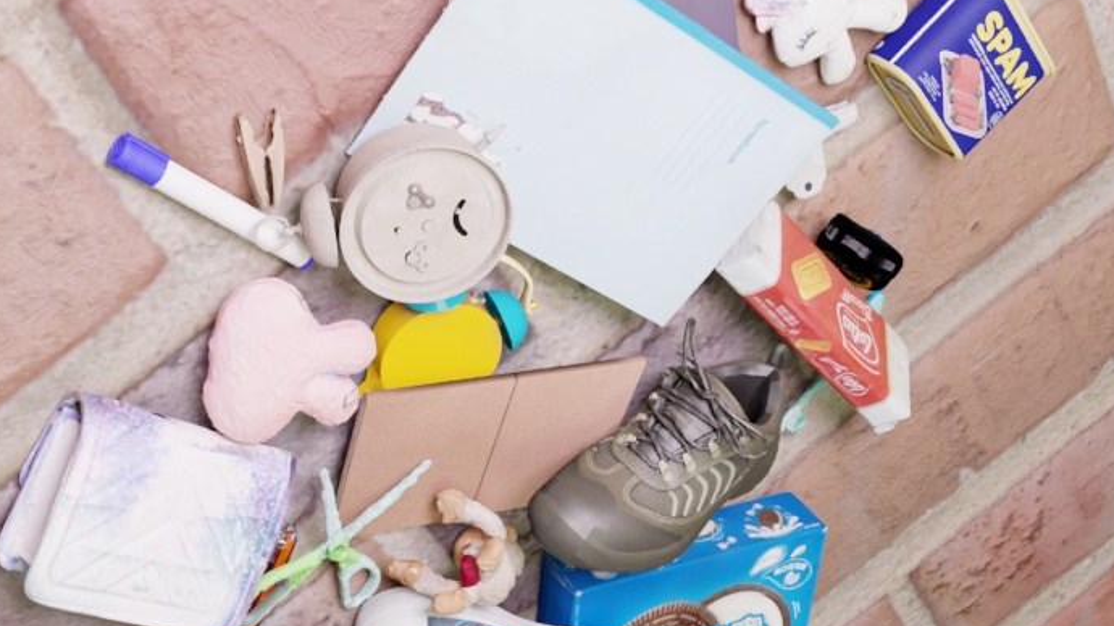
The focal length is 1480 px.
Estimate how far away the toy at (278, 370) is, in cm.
91.4
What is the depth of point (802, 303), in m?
1.052
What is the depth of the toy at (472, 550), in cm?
105.4
